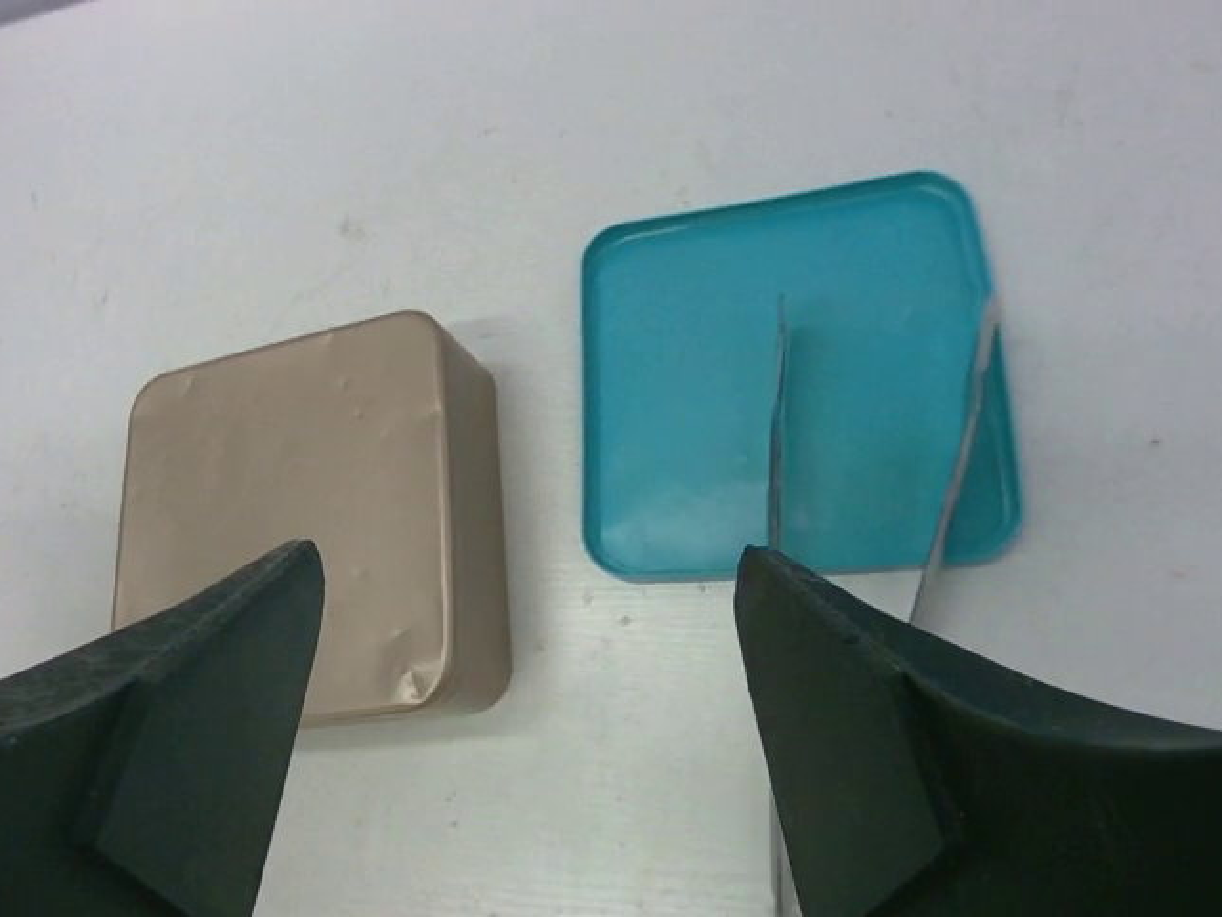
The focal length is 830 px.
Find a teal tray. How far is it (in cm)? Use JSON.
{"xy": [860, 253], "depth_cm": 39.3}
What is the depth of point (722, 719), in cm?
35.4
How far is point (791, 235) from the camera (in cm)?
40.8
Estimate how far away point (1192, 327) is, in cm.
33.7
